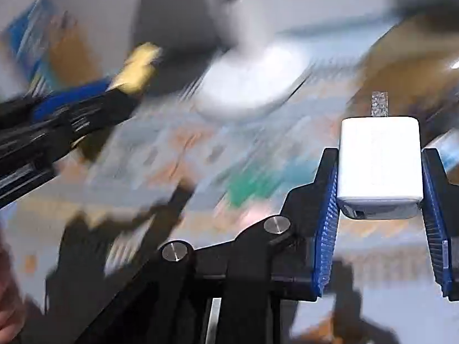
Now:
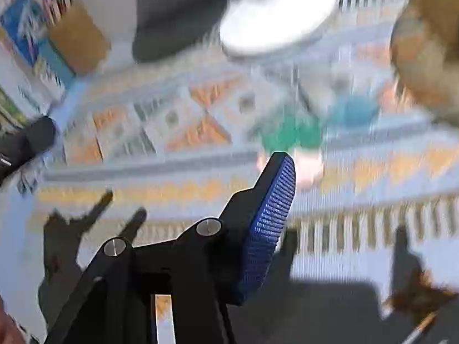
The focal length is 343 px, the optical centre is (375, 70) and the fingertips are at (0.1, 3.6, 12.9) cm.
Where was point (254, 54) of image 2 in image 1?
[229, 109]
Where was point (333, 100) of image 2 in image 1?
[289, 161]
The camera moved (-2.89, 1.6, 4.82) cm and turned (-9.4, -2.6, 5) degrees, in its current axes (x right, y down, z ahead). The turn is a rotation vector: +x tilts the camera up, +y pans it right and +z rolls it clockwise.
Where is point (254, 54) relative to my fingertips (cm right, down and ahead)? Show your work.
Same point in image 1: (229, 109)
Lens distortion: too large to triangulate
Depth by eye ≈ 35.6 cm
Right of the camera ≈ -13.2 cm
Down from the camera ≈ -1.8 cm
From the fingertips = (right, down, depth) − fingertips = (-13.2, -1.8, 35.6) − (0.1, 3.6, 12.9) = (-13.3, -5.4, 22.7) cm
Between the fingers? no
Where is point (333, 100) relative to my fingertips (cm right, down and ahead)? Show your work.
Same point in image 1: (289, 161)
Lens distortion: too large to triangulate
Depth by eye ≈ 29.8 cm
Right of the camera = (x − centre x) × depth / focal length = (333 − 375) × 29.8 / 343 = -3.6 cm
Down from the camera = (y − centre y) × depth / focal length = (100 − 70) × 29.8 / 343 = 2.6 cm
From the fingertips = (right, down, depth) − fingertips = (-3.6, 2.6, 29.8) − (0.1, 3.6, 12.9) = (-3.7, -1.0, 16.9) cm
Between the fingers? no
